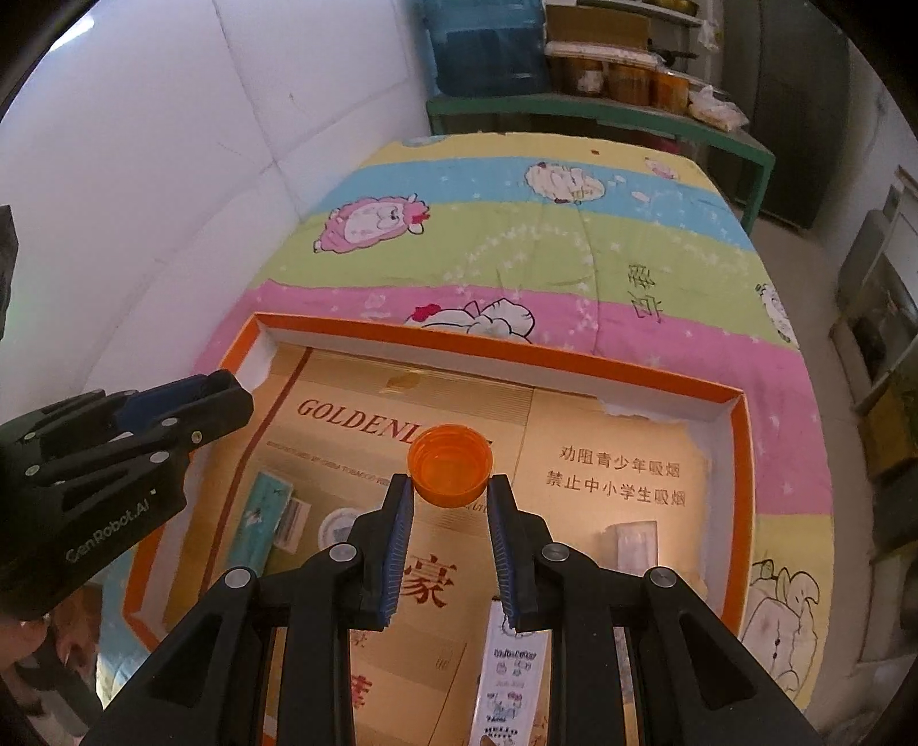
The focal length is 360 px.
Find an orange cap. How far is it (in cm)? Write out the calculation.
Pixel: (451, 459)
Endpoints: (408, 465), (491, 465)
Size in pixels = 491 − 408 = 83 px
True size ≈ 3.0 cm
Distance from the camera = focal length × true size / size in pixels = 360 × 3.0 / 83 = 13.0 cm
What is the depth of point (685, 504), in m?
0.14
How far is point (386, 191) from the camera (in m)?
0.35
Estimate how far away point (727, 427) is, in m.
0.14
